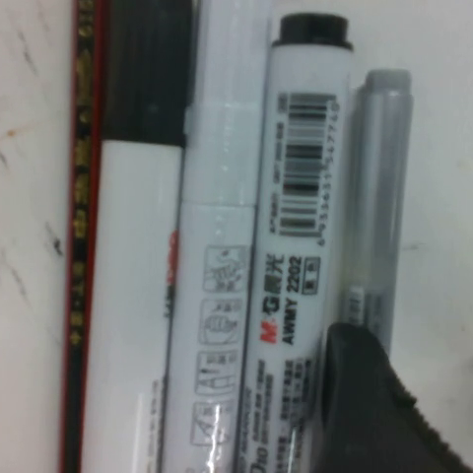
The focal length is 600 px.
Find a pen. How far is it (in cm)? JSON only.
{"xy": [378, 197], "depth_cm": 11.5}
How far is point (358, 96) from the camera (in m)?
0.115
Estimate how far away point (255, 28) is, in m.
0.102
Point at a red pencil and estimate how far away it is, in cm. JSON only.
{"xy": [84, 246], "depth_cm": 12.2}
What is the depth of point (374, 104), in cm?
11.2
